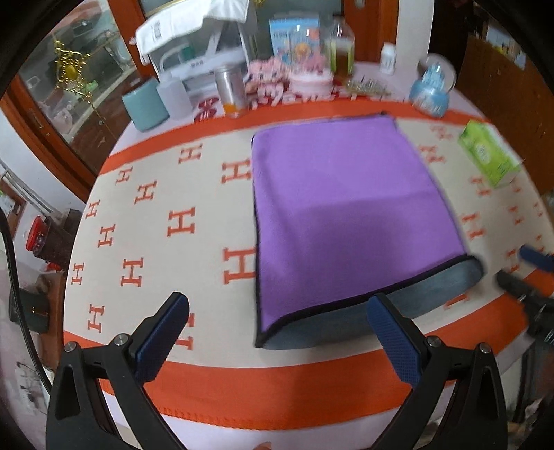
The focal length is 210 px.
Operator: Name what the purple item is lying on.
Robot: A cream and orange patterned tablecloth
Operator: Estimate the distance from the camera to the surface at [138, 186]. Reply in plain English.
Robot: Estimated at 338 mm.
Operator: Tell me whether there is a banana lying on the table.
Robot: No, there is no banana on the table.
Operator: Which of these two is further from the camera: the surface at [228, 154], the worktop at pixel [277, 380]? Reply in plain English.
Robot: I think the surface at [228, 154].
Operator: Tell me the distance from the camera to the surface at [277, 165]. Reply in plain English.
Robot: That's 297 mm.
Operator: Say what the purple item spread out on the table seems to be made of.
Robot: Fabric
Operator: i need the depth for the surface at [312, 340]
Reply in plain English.
Robot: Somewhere near 178 mm.
